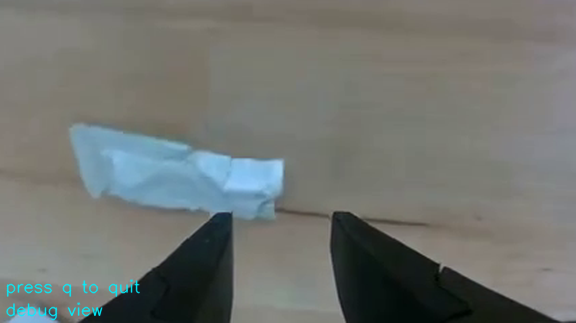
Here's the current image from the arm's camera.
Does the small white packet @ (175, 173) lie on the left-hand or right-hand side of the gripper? left
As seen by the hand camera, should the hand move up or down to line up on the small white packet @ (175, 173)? up
